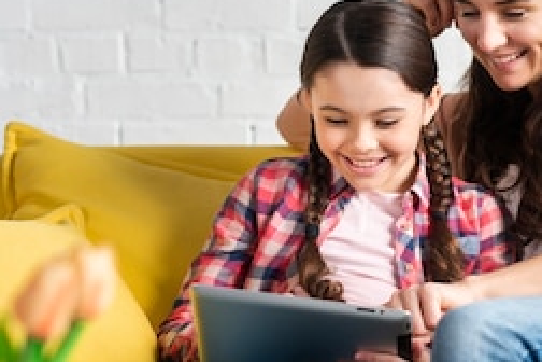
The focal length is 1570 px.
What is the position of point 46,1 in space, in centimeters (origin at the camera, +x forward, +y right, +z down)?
(307, -43, -34)

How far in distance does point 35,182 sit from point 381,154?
63 centimetres

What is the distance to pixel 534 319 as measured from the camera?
171 centimetres

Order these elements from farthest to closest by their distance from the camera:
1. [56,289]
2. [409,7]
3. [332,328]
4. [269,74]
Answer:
[269,74], [409,7], [332,328], [56,289]

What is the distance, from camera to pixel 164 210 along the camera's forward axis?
2338 millimetres

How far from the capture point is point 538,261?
190 cm

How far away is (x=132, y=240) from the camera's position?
2313 mm

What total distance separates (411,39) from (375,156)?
157mm

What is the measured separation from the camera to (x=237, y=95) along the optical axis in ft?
9.90

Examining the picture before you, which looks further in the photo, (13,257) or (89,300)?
(13,257)

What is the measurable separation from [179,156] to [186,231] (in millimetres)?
210

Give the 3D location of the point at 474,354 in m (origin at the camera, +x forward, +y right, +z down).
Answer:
(1.65, 0.22, 0.18)

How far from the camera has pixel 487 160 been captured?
217cm

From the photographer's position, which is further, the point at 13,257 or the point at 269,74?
the point at 269,74

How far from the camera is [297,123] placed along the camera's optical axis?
2.26 meters

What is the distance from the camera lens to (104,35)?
3054 mm

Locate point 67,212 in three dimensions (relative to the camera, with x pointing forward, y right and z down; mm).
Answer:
(2312, -295, 46)

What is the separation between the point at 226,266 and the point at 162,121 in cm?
96

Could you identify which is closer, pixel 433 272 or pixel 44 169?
pixel 433 272

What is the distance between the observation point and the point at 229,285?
2116mm

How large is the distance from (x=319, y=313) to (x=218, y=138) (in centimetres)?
130

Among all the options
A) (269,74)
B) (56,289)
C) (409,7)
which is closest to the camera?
(56,289)

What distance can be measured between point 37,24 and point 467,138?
1152mm
